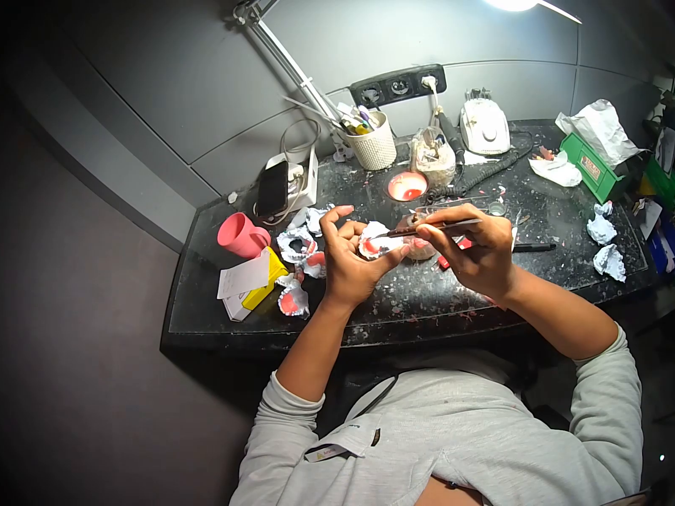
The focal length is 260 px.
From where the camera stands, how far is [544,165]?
376 mm

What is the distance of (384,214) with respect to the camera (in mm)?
500

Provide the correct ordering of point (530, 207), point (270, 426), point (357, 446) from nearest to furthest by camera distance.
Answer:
point (357, 446) → point (270, 426) → point (530, 207)

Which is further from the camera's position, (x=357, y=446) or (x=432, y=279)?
(x=432, y=279)

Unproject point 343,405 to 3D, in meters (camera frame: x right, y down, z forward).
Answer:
(0.009, 0.271, 0.405)

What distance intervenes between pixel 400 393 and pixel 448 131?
52.1 centimetres

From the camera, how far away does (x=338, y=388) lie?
1.472 feet

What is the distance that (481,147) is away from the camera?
1.510 feet

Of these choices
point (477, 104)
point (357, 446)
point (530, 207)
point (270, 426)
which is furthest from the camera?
point (477, 104)

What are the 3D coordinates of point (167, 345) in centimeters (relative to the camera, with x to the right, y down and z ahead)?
(-50.6, 26.2, 60.7)

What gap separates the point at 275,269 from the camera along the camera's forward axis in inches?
19.85

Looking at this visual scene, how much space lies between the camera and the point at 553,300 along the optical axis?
235 millimetres

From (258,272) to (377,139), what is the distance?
364 millimetres

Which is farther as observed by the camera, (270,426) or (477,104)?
(477,104)

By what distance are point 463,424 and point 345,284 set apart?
9.75 inches

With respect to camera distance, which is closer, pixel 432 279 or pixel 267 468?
pixel 267 468

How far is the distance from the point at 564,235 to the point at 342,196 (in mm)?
469

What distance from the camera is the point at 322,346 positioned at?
36.6cm

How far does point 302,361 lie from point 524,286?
1.072 feet

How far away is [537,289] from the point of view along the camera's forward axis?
0.24m

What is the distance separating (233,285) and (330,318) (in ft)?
0.89

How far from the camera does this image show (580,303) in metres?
0.22

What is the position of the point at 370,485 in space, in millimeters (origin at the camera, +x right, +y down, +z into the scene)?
(29, 232, 179)
